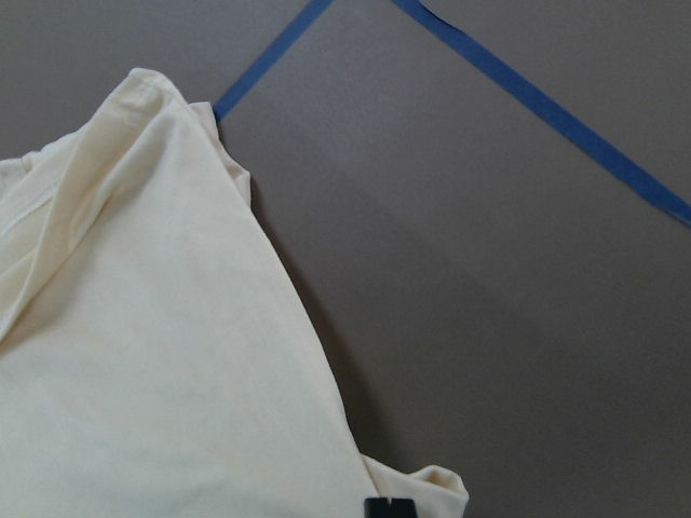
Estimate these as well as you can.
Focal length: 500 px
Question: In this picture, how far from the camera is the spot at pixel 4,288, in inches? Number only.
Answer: 10.6

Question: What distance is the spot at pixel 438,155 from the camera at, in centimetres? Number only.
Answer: 24.0

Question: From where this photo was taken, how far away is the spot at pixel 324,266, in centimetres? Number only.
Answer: 24.7

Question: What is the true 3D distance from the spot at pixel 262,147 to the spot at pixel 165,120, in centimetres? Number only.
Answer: 5.1

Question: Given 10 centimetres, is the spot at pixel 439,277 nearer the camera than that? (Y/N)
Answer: N.

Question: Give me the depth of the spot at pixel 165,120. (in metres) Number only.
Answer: 0.257

